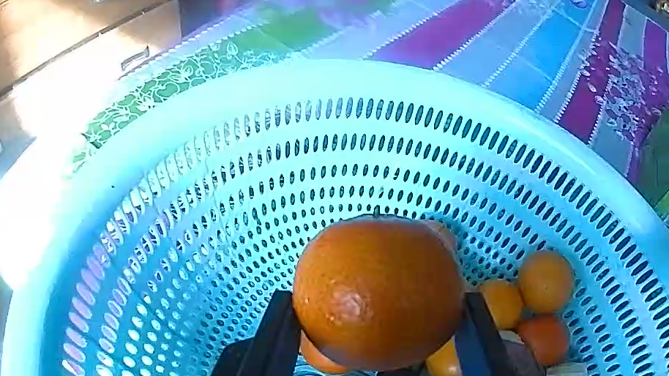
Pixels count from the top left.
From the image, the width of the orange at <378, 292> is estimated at 4.1 cm.
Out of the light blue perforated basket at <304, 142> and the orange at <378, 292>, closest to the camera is the orange.
